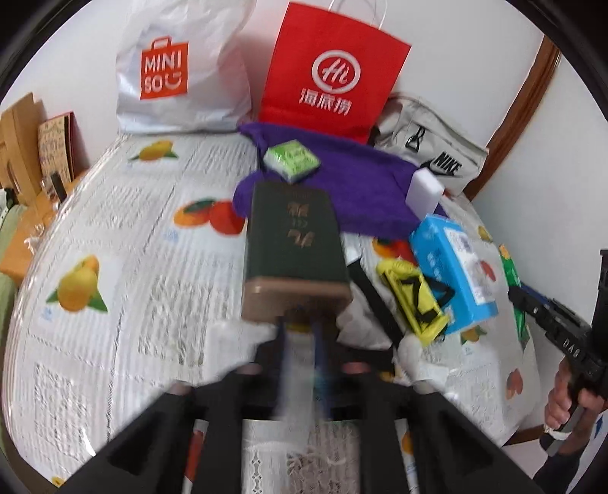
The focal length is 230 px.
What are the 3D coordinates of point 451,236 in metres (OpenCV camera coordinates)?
(0.204, -0.037, 0.267)

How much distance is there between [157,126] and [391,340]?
464 millimetres

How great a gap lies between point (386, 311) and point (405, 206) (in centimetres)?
23.3

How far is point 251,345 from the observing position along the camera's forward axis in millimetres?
184

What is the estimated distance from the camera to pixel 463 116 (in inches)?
17.96

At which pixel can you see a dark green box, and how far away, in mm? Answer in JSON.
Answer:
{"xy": [293, 243], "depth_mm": 176}

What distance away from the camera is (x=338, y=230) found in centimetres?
19.9

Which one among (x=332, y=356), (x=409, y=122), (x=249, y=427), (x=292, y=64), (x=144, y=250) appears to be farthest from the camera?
(x=409, y=122)

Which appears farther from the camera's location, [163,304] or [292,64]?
[292,64]

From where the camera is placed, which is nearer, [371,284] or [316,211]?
[316,211]

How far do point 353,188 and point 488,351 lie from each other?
344 millimetres

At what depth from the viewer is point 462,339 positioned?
252mm

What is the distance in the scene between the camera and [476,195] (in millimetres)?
638

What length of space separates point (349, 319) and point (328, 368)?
0.11 m

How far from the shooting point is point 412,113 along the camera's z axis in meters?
0.38

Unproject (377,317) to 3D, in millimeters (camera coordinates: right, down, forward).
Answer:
(76, 53, 218)

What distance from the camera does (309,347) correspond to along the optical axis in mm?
193

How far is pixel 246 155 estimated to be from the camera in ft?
1.09
